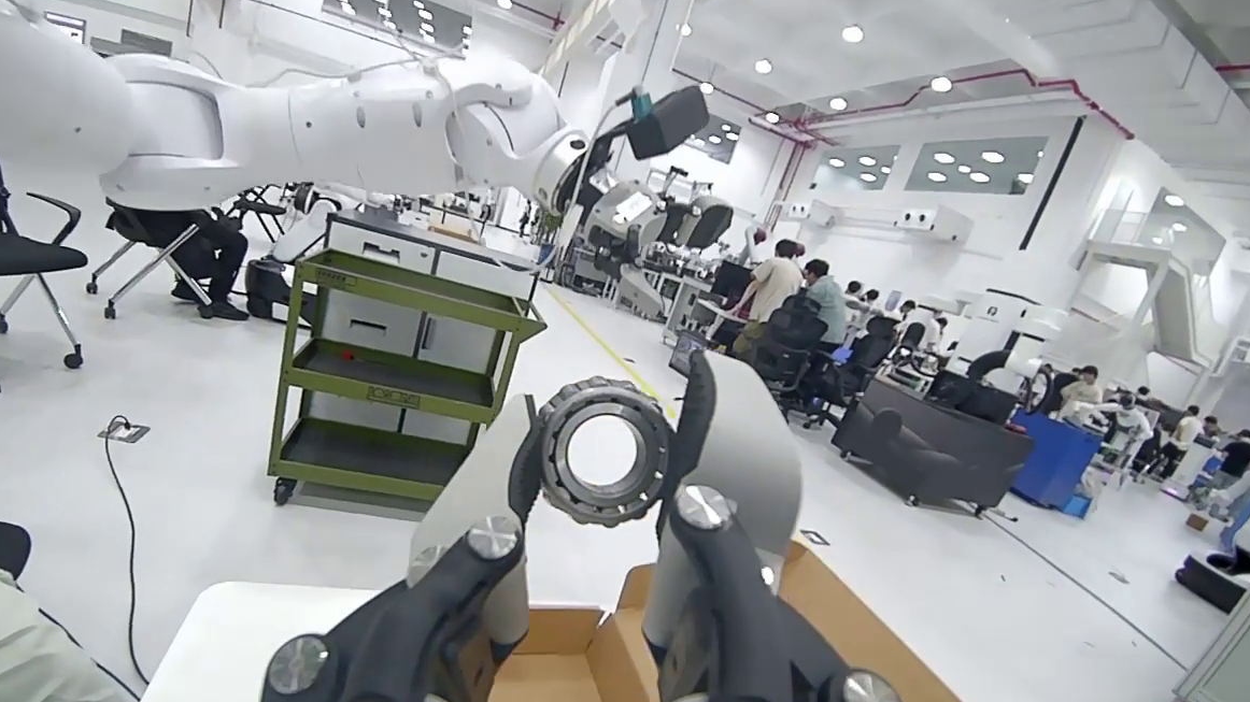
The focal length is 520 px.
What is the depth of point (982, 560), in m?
2.694
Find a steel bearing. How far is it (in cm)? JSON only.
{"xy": [614, 502], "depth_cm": 12.3}
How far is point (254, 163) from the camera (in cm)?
44.1
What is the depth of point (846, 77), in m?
5.626
